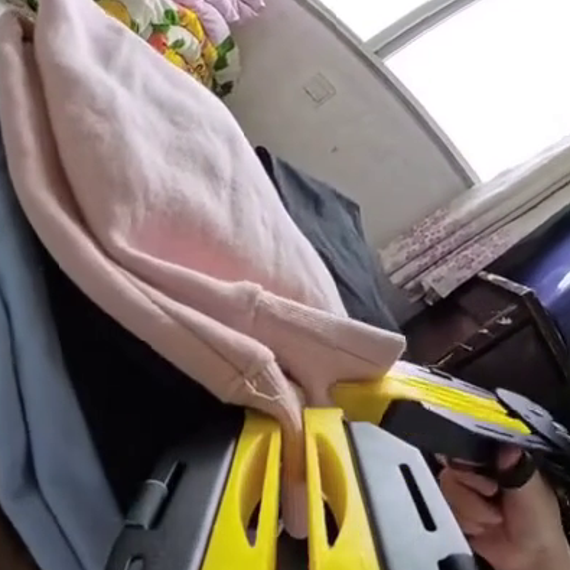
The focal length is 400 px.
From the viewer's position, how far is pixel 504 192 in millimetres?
1003

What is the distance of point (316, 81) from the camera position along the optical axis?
1.280 metres

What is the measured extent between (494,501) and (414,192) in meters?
1.181

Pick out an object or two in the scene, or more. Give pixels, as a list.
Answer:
- pink long sleeve [159,183]
- cartoon-print quilt [153,18]
- dark folded garment [325,235]

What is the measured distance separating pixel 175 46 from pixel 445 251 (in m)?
0.870

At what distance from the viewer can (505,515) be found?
0.586ft

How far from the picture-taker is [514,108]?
4.141 feet

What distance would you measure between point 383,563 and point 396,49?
1.634 metres

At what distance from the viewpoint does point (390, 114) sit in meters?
1.249

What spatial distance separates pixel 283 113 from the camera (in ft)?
4.308

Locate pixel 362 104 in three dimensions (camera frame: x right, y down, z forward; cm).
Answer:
(24.0, -59.2, 126.2)

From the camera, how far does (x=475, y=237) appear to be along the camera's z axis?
3.379 feet

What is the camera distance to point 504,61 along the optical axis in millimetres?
1268

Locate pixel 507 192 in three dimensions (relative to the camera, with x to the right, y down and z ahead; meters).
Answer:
(0.585, -0.277, 1.000)

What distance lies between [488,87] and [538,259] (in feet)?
2.458
